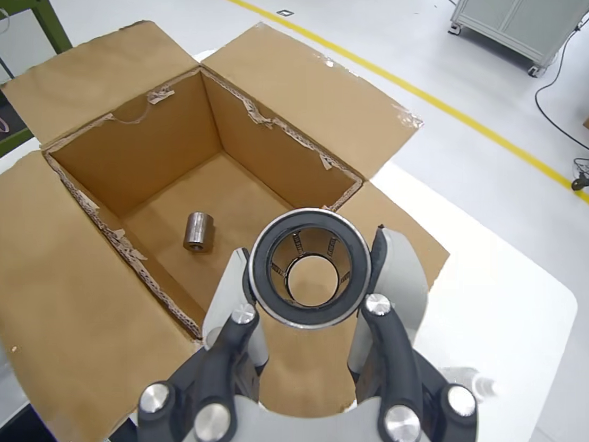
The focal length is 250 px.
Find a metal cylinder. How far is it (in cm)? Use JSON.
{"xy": [198, 239], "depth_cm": 36.6}
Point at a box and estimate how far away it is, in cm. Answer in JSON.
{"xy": [100, 299], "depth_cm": 20.2}
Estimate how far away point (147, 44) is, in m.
0.338
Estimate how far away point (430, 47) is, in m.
2.028
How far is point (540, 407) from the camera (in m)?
0.335
